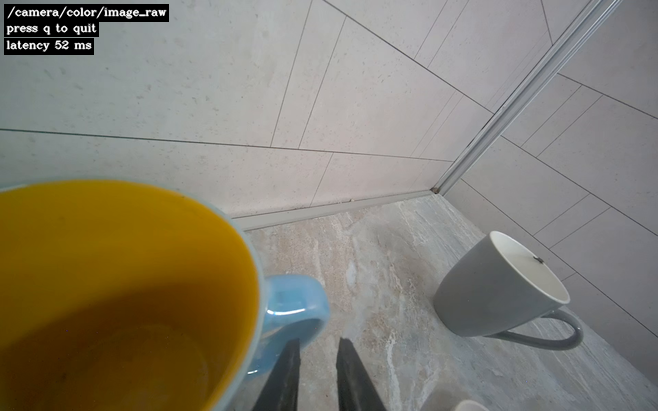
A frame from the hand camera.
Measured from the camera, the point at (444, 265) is 36.7 centimeters away.
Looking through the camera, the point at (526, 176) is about 52.7 centimeters away.
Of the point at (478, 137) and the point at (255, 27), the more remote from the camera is the point at (478, 137).
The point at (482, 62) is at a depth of 36.6 centimeters.
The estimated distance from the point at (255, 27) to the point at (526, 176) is 64.1 centimeters.
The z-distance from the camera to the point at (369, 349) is 21.1 centimeters.
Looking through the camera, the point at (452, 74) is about 34.0 centimeters away.
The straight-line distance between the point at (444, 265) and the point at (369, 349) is 22.4 centimeters.
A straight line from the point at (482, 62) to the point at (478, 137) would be 23.9 centimeters long.
